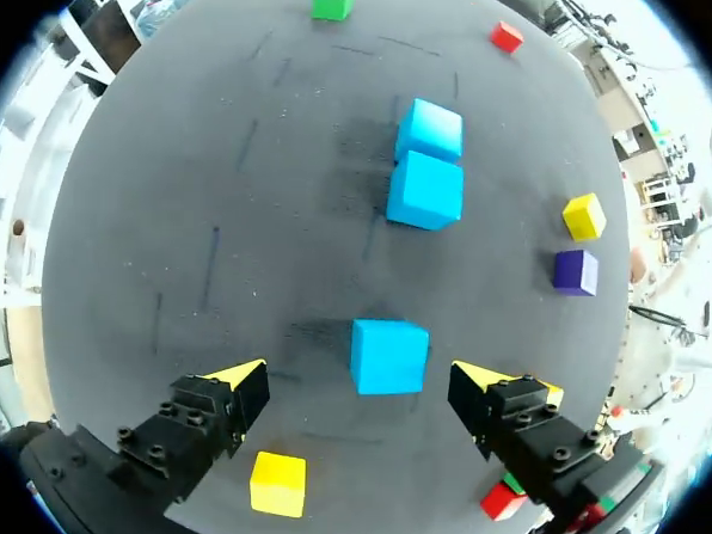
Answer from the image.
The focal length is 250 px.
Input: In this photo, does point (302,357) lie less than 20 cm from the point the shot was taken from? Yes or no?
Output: Yes.
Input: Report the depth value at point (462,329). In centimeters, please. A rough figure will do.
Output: 14 cm.
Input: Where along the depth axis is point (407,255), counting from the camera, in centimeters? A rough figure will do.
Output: 14 cm.
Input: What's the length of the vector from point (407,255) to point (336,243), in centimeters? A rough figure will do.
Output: 4 cm.
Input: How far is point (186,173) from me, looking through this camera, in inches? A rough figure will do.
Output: 5 in.
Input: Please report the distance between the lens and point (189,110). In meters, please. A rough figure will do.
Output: 0.12 m.
